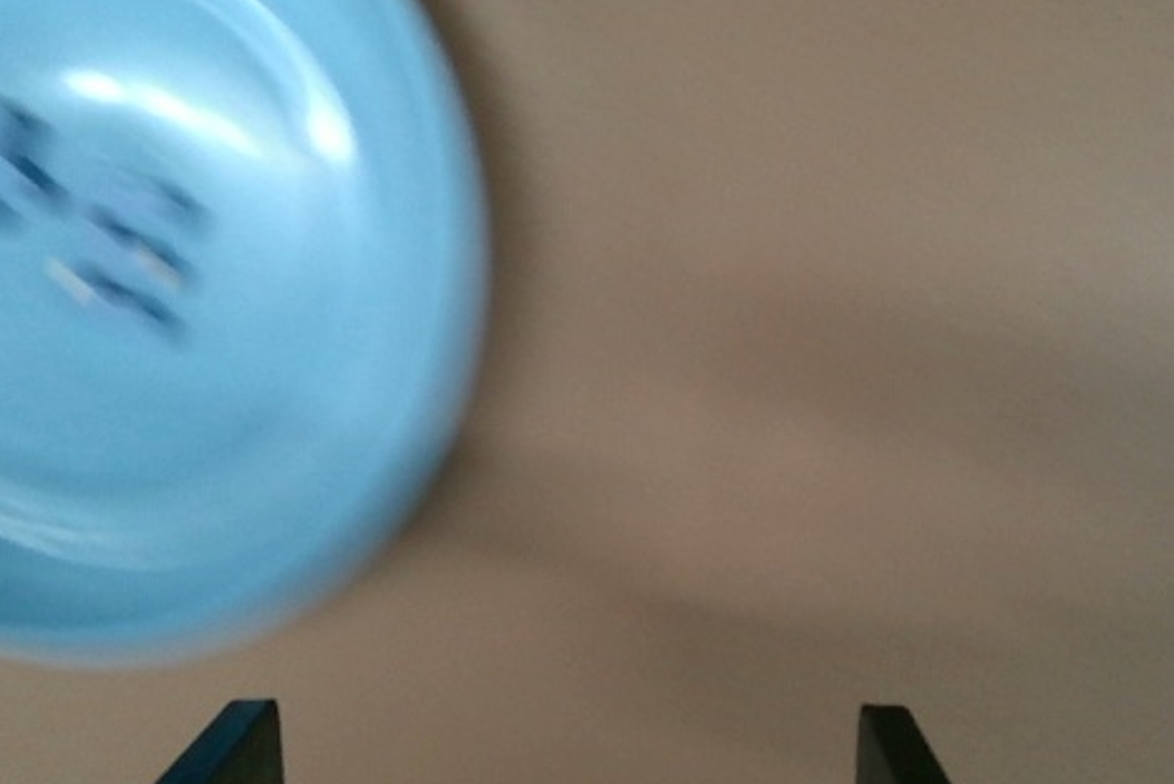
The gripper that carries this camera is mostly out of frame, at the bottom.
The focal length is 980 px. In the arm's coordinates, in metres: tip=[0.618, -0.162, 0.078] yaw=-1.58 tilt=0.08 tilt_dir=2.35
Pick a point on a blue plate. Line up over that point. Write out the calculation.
Blue plate: pixel (154, 253)
Where the gripper would land: (607, 591)
Gap right in the picture ≈ -0.105 m
Gap up in the picture ≈ 0.086 m
Picture right, in the arm's axes = (cos(yaw), sin(yaw)) = (cos(-1.58), sin(-1.58)) = (-0.009, -1.000)
Picture up, in the arm's axes = (-sin(yaw), cos(yaw)) = (1.000, -0.009)
Move = gap right × picture right + gap up × picture up = -0.105 × (-0.009, -1.000) + 0.086 × (1.000, -0.009) = (0.087, 0.104) m
Target = tip + move = (0.618, -0.162) + (0.087, 0.104) = (0.705, -0.058) m
Length of the move = √(0.087² + 0.104²) = 0.136 m
Lined up to begin with (within 0.02 m)? 0.136 ≥ 0.02, so no
